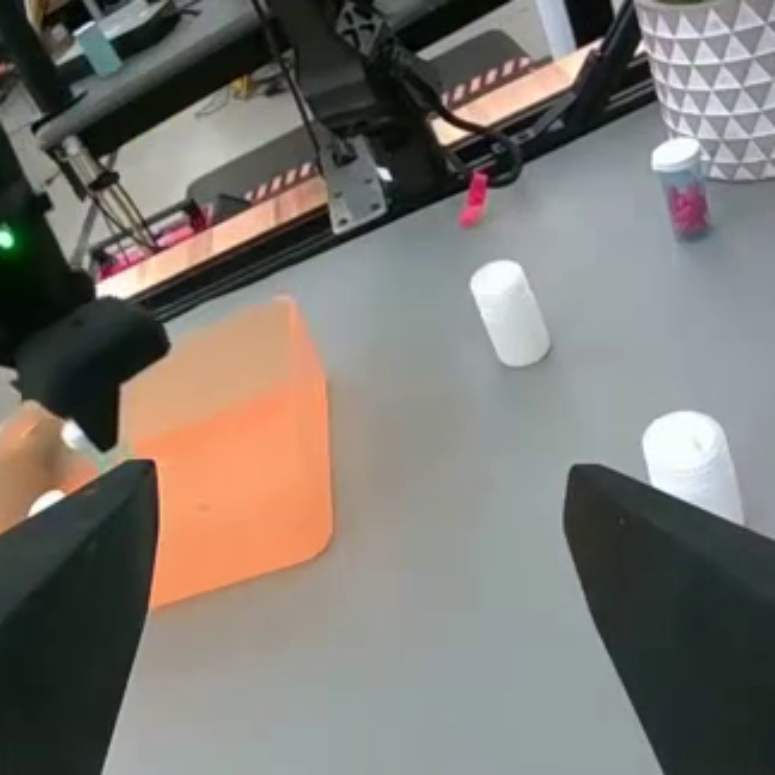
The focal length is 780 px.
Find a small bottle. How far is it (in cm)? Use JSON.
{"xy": [680, 156], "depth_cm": 45.4}
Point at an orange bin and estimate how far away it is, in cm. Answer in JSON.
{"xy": [223, 410], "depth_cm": 58.0}
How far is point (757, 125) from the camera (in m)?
0.470
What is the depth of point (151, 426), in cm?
59.6
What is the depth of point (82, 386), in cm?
31.7
